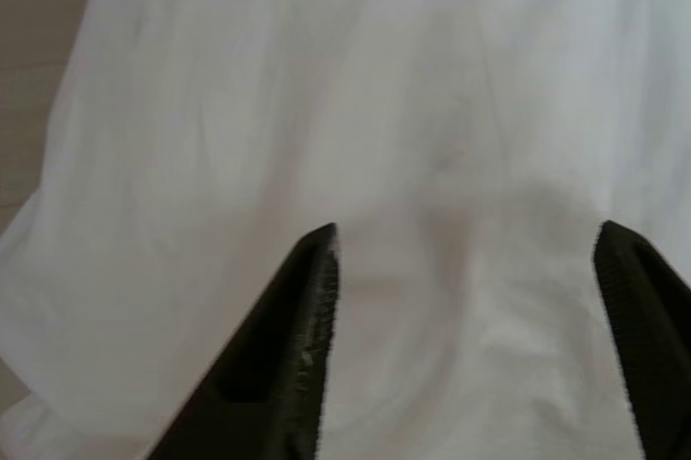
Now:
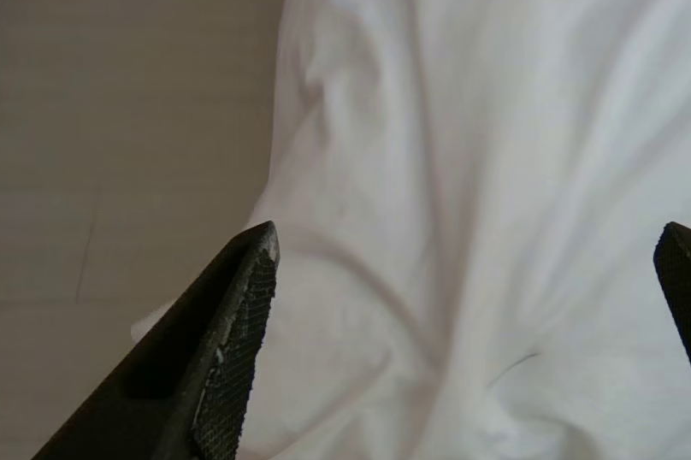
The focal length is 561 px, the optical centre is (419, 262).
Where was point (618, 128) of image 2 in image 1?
out of view
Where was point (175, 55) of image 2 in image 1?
out of view
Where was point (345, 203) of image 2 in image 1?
[185, 69]
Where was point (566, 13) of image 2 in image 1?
out of view
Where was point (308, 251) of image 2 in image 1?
[143, 154]
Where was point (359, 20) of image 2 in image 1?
out of view
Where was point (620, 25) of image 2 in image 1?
out of view
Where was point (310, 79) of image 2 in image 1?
out of view
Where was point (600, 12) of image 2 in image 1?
out of view
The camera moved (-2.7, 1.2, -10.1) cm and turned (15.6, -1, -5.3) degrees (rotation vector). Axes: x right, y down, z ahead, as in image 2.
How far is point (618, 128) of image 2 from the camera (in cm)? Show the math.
In image 1: out of view, so can't triangulate
Depth ≈ 27.0 cm
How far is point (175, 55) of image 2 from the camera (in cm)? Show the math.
In image 1: out of view, so can't triangulate
Depth ≈ 102.4 cm
